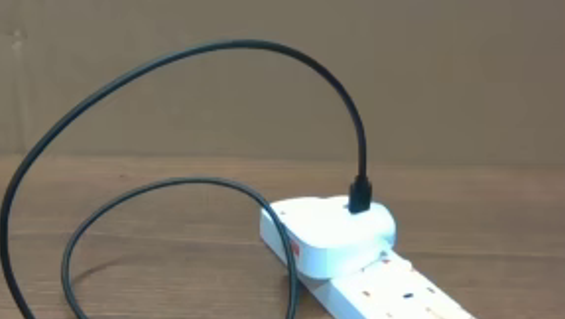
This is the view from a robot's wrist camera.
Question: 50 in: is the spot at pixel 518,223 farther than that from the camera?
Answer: nope

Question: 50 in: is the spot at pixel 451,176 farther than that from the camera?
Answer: nope

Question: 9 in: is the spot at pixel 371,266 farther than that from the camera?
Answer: yep

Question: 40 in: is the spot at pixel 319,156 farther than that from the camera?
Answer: nope

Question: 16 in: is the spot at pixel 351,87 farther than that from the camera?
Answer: yep

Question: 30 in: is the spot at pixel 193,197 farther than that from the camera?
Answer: nope

